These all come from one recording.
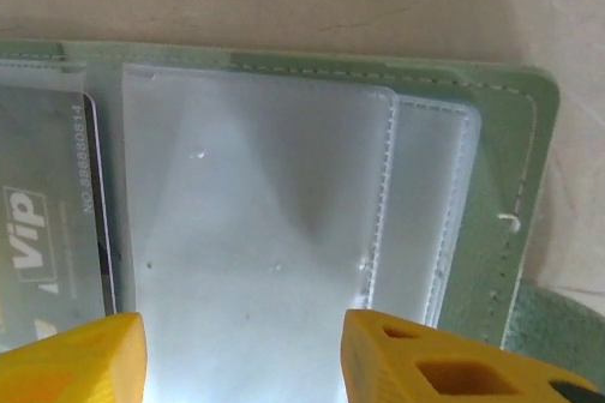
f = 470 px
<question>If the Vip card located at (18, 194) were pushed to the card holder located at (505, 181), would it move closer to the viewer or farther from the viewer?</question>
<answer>Closer</answer>
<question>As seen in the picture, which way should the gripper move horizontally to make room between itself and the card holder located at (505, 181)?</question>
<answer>Left</answer>
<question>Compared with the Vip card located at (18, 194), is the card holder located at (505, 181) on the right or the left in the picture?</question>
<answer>Right</answer>
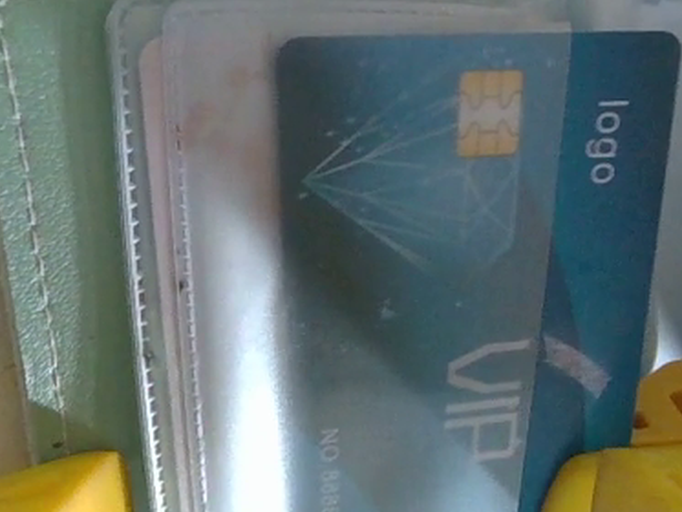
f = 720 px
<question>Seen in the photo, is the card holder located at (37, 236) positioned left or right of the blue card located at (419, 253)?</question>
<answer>Left</answer>
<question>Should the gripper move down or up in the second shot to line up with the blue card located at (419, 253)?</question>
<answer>Up</answer>
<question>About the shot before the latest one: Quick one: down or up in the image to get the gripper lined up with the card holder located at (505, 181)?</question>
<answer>Up</answer>
